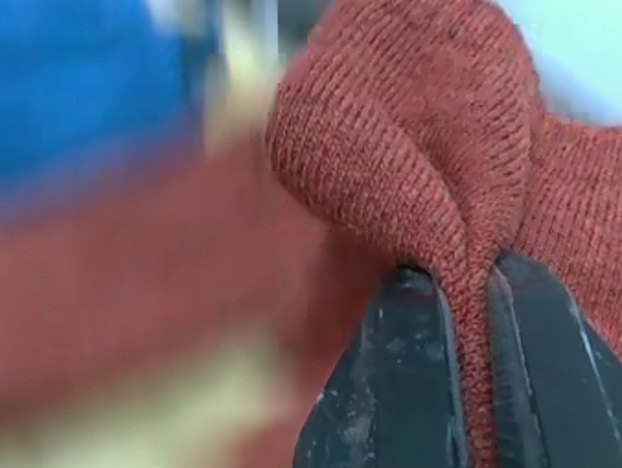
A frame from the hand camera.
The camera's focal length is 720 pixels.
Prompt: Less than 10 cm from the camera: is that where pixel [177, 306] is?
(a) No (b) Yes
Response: a

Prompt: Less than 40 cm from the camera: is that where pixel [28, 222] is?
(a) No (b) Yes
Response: b

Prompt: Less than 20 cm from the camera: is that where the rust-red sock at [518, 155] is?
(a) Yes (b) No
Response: a

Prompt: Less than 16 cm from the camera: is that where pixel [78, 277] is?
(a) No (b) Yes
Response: a

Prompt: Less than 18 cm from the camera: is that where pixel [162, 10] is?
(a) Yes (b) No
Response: b

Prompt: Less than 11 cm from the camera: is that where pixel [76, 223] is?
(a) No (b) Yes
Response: a

